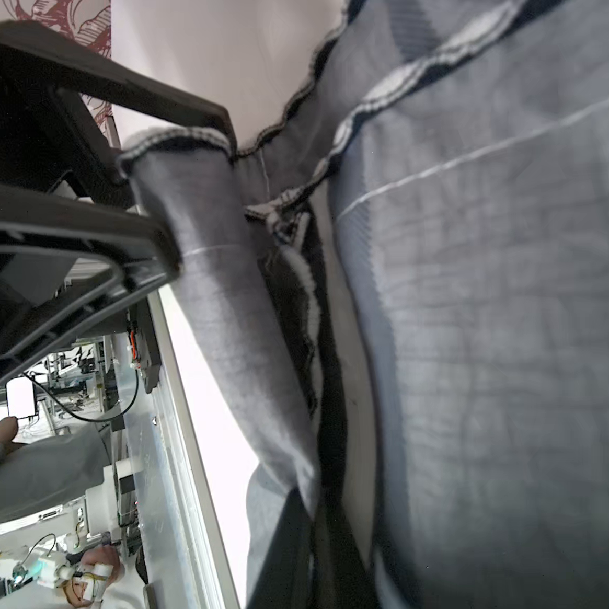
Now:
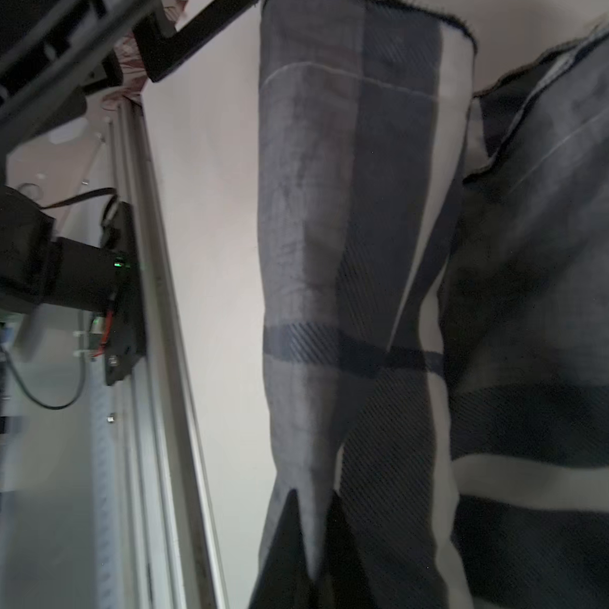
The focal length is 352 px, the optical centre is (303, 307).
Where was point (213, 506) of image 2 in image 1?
[212, 497]
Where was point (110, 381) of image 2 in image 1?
[148, 389]
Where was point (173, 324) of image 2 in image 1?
[167, 333]
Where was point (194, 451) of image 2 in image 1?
[197, 447]
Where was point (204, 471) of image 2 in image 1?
[203, 465]
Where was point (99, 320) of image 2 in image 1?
[126, 337]
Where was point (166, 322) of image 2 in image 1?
[164, 331]
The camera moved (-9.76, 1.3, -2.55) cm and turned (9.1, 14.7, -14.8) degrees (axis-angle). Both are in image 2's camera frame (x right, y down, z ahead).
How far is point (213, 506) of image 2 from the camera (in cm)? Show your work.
Same point in image 1: (212, 497)
Lens distortion: small, but non-square pixels can throw off triangulation
Depth by eye ≈ 22.2 cm
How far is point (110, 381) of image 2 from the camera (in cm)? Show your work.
Same point in image 1: (148, 389)
Lens distortion: small
With the camera's turn undone = (148, 389) rotated by (-9.1, -14.7, 14.8) degrees = (-17, 405)
Shift in x = -17 − 110 = -127 px
Pixels from centre = -17 − 303 = -320 px
Depth = (focal length × move right − pixels from centre × move ahead) ÷ shift = (352 × (-9.76) − (-320) × (-2.55)) ÷ (-127) = (-3435.52 − 816) ÷ (-127) = -4251.52 ÷ (-127) = 33.5 cm
